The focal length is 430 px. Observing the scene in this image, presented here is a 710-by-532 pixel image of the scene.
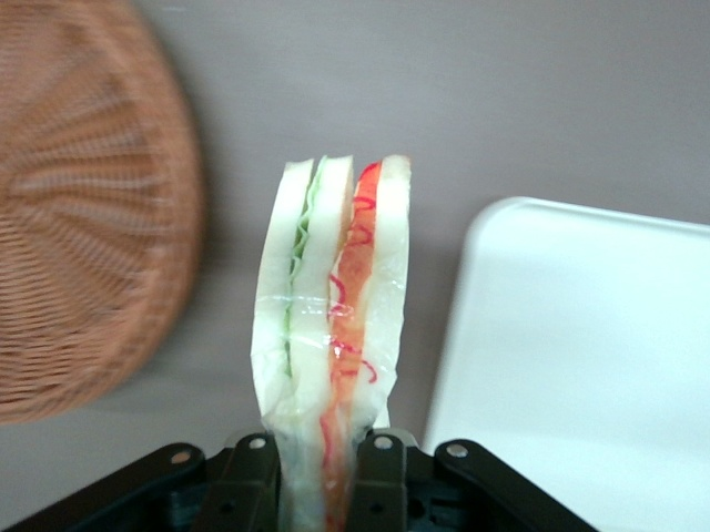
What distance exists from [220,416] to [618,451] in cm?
30.5

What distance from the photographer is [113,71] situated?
0.831 feet

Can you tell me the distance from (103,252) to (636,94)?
0.36m

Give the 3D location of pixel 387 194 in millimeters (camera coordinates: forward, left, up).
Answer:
(151, -10, 27)

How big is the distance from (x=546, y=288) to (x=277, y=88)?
0.732 feet

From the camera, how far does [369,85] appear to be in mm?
269

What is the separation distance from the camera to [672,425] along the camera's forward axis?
1.058 ft

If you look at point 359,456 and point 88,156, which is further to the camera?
point 88,156

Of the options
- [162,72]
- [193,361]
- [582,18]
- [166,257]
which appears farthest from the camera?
[193,361]

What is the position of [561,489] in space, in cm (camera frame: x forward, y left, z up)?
(33.6, -16.0, -17.1)

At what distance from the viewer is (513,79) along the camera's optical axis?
0.27 metres

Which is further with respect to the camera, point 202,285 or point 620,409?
point 620,409

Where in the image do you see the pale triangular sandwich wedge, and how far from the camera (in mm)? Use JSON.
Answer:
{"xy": [331, 334], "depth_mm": 124}

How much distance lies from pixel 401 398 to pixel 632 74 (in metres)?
0.26

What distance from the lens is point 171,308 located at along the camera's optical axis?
0.24 metres

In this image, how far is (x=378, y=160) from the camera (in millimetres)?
280

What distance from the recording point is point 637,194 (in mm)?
284

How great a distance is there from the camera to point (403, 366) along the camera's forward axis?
0.31 m
